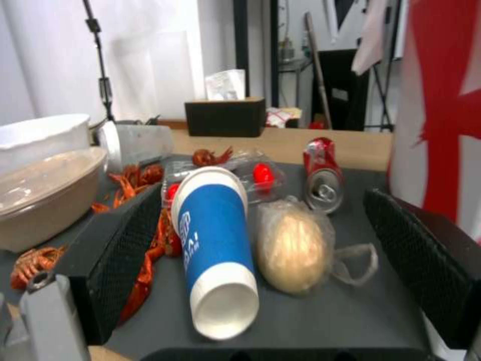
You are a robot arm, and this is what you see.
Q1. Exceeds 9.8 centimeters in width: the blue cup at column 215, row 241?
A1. no

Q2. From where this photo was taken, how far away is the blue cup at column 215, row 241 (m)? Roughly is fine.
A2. Roughly 0.22 meters from the viewpoint.

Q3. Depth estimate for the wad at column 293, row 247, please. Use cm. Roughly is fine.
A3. Close to 24 centimeters.

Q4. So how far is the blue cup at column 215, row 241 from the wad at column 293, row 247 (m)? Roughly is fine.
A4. Close to 0.08 meters.

